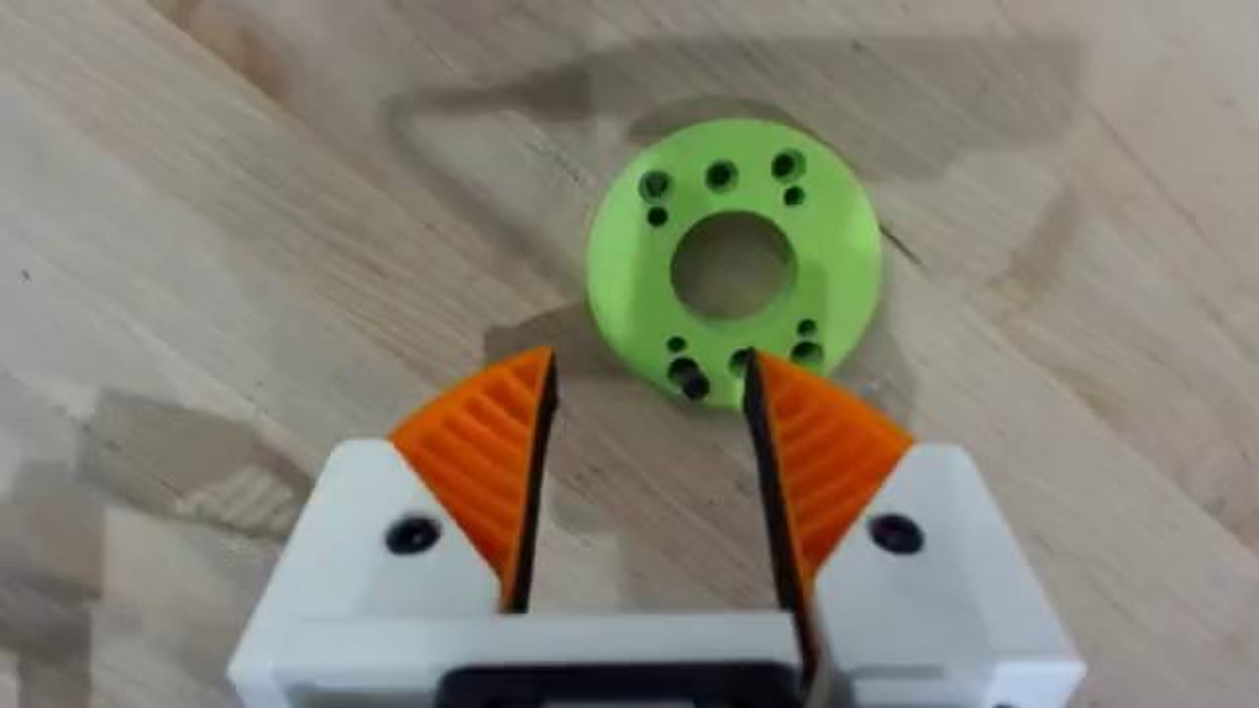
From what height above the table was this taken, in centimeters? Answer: 23.3
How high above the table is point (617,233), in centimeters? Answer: 1.8
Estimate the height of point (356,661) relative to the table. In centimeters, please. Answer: 17.2
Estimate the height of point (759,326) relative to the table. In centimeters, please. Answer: 1.7
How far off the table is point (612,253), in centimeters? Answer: 1.8
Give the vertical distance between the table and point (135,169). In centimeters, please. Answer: 0.0
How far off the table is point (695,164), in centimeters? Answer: 1.9
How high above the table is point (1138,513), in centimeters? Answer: 0.0
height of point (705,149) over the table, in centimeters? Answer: 1.9
